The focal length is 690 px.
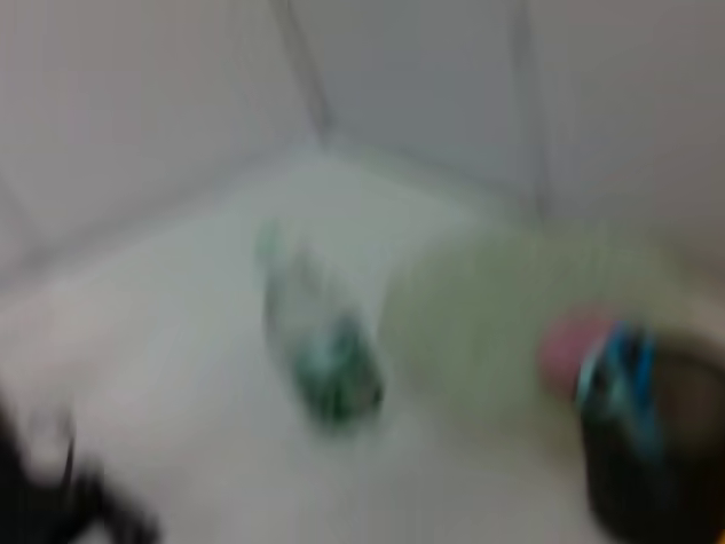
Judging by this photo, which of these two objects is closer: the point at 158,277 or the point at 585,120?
the point at 585,120

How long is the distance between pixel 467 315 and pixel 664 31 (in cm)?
24.7

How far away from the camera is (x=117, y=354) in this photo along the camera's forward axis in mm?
658

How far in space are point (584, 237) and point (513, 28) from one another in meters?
0.18

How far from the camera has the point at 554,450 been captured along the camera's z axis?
1.480 feet

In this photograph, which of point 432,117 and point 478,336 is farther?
point 432,117

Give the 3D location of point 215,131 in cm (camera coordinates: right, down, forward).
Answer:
(-18.7, -18.0, 89.1)

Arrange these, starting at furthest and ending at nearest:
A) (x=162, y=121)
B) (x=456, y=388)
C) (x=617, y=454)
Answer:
(x=162, y=121), (x=456, y=388), (x=617, y=454)

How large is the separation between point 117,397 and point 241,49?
468 millimetres

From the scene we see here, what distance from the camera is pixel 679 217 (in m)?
0.53

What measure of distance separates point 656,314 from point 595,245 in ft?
0.23

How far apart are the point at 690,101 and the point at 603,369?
0.701ft

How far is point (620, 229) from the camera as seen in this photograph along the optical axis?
0.59m

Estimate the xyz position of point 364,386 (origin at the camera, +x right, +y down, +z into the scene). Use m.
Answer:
(0.002, 0.078, 0.472)

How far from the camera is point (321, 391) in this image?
18.13 inches

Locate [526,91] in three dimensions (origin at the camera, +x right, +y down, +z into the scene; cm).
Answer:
(13.9, -15.3, 59.0)

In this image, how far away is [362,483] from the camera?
46.5cm

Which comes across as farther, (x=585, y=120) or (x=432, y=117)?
(x=432, y=117)

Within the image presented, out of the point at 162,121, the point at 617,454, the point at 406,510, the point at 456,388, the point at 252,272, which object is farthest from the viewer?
the point at 162,121

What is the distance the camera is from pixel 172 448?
1.761ft

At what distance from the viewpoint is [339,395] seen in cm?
46.4

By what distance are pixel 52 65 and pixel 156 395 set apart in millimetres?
404

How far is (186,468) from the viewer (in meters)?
0.52
